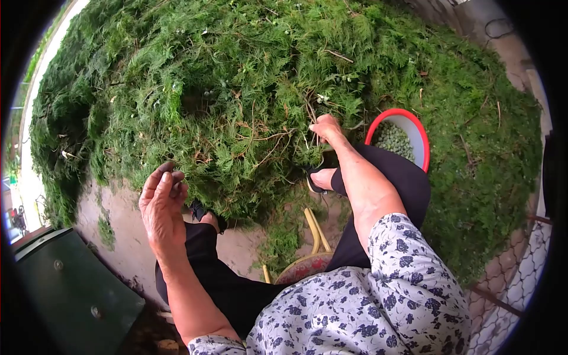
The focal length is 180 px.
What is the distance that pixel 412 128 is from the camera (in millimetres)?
649

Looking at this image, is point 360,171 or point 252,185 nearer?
point 360,171

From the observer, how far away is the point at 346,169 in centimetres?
35.6

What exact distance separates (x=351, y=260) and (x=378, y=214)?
0.16m

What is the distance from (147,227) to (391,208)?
362 millimetres

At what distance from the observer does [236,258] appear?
0.73 metres

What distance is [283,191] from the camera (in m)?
0.69

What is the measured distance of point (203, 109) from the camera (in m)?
0.45

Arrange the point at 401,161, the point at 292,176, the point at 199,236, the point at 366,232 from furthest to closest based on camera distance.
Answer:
the point at 292,176 → the point at 199,236 → the point at 401,161 → the point at 366,232

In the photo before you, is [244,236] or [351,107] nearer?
[351,107]

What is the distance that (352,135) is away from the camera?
57.6cm

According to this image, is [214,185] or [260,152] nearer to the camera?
[260,152]

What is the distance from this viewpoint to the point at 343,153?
373 millimetres

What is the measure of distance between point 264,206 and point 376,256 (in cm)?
51.8

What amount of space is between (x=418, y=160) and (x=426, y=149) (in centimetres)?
7.1

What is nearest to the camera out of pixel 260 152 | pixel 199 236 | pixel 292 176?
pixel 199 236

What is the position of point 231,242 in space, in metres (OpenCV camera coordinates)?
(-0.210, 0.282, 0.720)

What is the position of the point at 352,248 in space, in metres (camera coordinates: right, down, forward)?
(0.162, 0.162, 0.364)

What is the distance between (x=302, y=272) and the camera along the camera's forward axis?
1.449 feet

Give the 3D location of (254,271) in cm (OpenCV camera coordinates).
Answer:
(-11.6, 43.2, 74.6)

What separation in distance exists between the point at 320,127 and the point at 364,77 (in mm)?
410

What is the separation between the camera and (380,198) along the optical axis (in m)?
0.27

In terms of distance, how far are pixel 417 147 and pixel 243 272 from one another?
0.99 m
